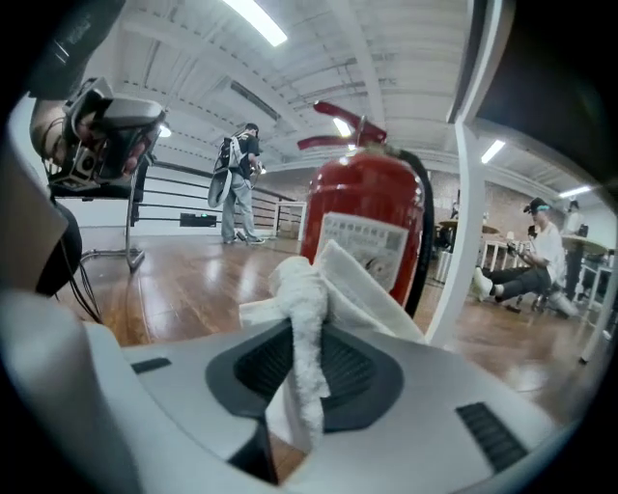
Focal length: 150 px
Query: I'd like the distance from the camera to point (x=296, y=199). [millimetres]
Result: about 4963 millimetres
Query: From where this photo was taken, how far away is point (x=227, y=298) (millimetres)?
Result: about 564 millimetres
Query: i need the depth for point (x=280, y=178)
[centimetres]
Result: about 530.1 centimetres
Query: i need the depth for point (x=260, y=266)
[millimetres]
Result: about 1059 millimetres
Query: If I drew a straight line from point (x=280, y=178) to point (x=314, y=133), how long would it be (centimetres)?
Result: about 224.3 centimetres
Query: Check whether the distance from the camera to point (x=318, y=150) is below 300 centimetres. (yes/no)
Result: no
